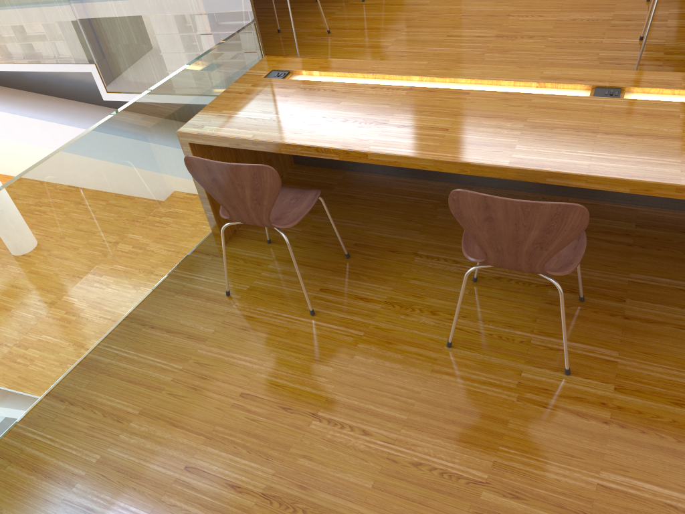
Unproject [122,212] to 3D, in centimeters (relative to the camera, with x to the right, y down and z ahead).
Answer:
(-89, -18, 239)

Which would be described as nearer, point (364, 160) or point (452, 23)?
point (364, 160)

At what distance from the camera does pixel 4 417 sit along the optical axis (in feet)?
6.96

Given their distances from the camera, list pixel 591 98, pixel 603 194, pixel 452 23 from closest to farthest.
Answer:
pixel 591 98 < pixel 603 194 < pixel 452 23

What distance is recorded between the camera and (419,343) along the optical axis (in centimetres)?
219

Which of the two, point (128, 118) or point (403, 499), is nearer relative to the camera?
point (403, 499)

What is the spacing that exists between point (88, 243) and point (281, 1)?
9.14ft

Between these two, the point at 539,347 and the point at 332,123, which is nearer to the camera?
the point at 539,347

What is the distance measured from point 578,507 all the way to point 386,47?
2.60 metres

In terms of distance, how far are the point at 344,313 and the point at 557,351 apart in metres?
0.81

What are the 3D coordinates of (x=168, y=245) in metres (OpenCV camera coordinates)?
(-0.78, -0.05, 2.66)

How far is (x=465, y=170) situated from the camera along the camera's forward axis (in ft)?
6.53

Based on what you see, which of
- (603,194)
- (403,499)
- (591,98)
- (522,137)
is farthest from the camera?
(603,194)

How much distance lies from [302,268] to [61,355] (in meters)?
1.02

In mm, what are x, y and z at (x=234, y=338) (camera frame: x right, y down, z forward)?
(-427, 321, 2346)

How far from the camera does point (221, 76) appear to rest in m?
2.72

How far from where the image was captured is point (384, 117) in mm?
2284

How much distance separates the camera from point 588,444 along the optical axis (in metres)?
1.80

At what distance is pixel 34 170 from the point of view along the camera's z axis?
2.02 meters

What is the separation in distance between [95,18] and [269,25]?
1190mm

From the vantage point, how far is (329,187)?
121 inches

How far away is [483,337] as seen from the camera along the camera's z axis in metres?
2.17

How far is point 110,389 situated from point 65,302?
37 cm
